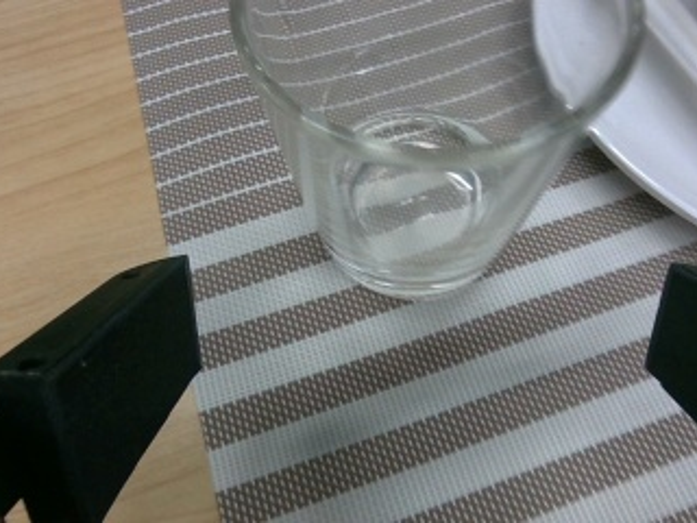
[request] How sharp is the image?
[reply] Slightly soft and grainy
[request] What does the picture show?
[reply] A clear, empty glass stands on a striped placemat between two black gripper fingers.
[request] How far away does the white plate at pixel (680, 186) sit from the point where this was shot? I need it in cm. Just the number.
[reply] 14.1
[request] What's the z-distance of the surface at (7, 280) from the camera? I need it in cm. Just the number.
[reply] 16.5
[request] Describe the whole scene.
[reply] A clear, empty glass stands on a brown and white striped placemat, which lies on a light wooden surface. Part of a white plate is visible at the upper right. Two black gripper fingers reach in from the left and right edges.
